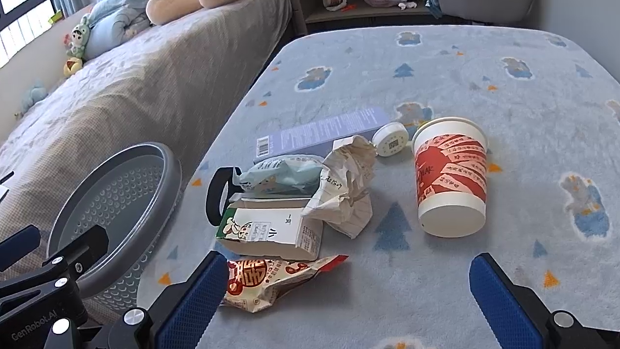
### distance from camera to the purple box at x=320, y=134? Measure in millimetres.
~316 millimetres.

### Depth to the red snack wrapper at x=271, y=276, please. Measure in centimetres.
~21.7 centimetres.

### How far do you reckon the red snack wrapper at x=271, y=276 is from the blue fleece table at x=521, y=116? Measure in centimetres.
~34.5 centimetres.

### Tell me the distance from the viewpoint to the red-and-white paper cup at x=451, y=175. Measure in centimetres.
~21.5 centimetres.

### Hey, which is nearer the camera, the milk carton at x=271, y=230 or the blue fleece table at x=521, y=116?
The milk carton.

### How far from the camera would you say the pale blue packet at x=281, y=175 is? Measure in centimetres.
~26.4 centimetres.

